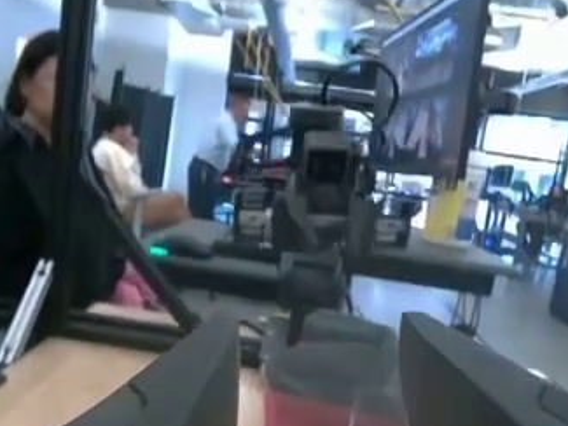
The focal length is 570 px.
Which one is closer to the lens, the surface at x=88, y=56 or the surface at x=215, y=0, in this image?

The surface at x=88, y=56

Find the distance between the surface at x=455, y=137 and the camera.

1.016 metres

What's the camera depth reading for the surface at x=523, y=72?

4.897 metres

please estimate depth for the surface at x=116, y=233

0.783 metres

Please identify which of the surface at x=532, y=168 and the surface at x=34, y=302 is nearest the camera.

The surface at x=34, y=302

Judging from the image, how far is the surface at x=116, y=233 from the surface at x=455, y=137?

0.607 metres

